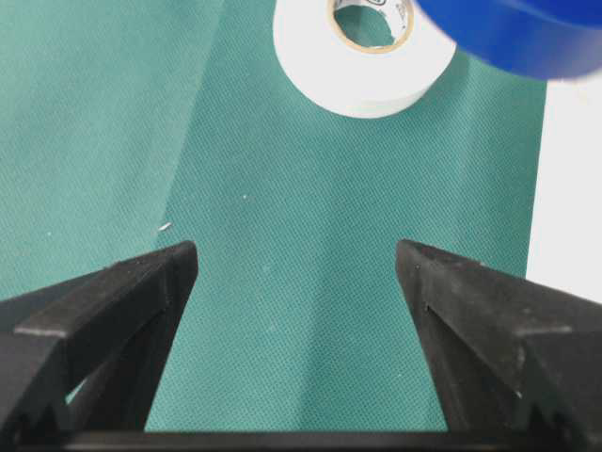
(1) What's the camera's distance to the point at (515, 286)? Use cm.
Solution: roughly 11.0 cm
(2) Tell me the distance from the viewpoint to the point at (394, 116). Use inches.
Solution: roughly 10.3 in
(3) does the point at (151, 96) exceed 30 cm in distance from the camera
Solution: no
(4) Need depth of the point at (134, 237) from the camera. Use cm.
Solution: roughly 23.3 cm
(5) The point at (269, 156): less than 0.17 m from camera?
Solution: no
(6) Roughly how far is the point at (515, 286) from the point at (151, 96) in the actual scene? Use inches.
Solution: roughly 7.1 in
